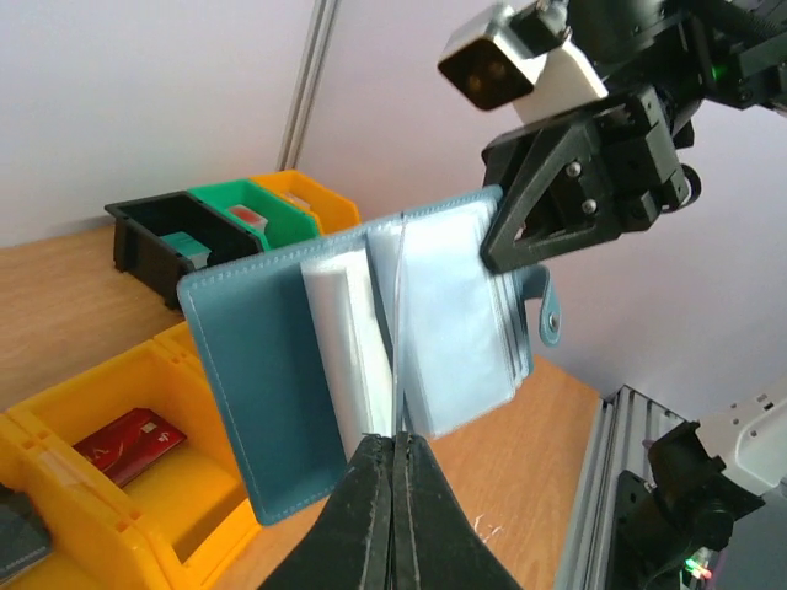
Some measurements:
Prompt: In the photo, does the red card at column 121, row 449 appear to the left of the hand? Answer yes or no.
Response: Yes

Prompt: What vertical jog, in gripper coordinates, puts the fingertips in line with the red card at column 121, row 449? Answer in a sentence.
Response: The up/down offset of the red card at column 121, row 449 from the tool axis, in the gripper frame, is 8.7 inches down.

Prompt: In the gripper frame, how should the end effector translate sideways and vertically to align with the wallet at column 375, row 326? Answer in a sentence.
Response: To center the wallet at column 375, row 326 on the tool axis, the gripper moves 0.3 inches to the left and 0.9 inches down.

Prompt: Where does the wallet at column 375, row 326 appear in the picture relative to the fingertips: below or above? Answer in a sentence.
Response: In the picture, the wallet at column 375, row 326 is above the fingertips.

